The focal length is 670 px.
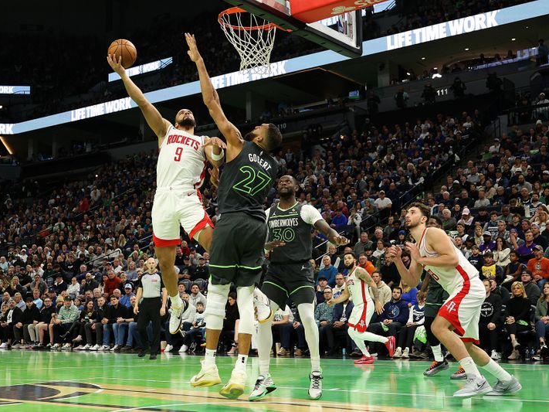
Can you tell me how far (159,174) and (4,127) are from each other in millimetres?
38414

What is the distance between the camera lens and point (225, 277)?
5.92 m

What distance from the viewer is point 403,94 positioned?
88.0ft

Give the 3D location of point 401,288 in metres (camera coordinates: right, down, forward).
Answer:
(2.44, 1.59, 12.85)

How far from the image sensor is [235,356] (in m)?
13.2

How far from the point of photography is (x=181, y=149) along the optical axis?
685 cm

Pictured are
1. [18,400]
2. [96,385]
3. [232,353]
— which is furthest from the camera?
[232,353]

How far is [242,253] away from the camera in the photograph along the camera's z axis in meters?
6.00

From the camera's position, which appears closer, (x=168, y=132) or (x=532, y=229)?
(x=168, y=132)

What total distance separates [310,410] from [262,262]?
1473mm

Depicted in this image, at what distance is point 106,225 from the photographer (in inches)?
1056

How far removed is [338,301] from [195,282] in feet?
13.8

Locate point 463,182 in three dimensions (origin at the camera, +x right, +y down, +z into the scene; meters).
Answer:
(4.91, -0.62, 17.39)

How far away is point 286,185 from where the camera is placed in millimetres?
6904

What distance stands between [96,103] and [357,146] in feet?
64.5

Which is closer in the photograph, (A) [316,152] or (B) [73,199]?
(A) [316,152]

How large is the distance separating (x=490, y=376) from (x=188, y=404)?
416 cm

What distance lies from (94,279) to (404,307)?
994cm

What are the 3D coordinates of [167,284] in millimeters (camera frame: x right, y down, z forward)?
(-1184, 860, 7356)

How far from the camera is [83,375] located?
28.5 feet

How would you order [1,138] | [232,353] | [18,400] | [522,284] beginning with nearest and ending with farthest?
[18,400] < [522,284] < [232,353] < [1,138]

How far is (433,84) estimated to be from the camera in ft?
91.2
